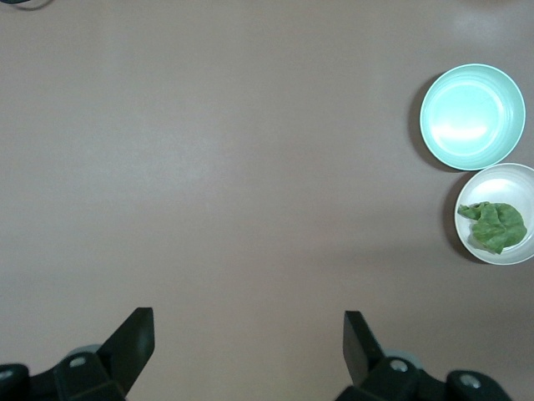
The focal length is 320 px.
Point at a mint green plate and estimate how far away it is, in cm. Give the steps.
Position in the image: (471, 121)
Edges: (472, 64), (472, 170)
Apparent size = 170 - 64 = 106 px
Actual size ≈ 19.8 cm
Distance = focal length * actual size / apparent size = 320 * 19.8 / 106 = 59.8 cm
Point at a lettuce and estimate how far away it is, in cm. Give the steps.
Position in the image: (499, 229)
Edges: (482, 202), (510, 246)
Apparent size = sqrt((510 - 482)^2 + (246 - 202)^2) = 52 px
Actual size ≈ 9.8 cm
Distance = focal length * actual size / apparent size = 320 * 9.8 / 52 = 60.3 cm
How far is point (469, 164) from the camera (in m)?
0.620
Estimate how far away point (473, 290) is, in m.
0.655
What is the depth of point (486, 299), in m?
0.656
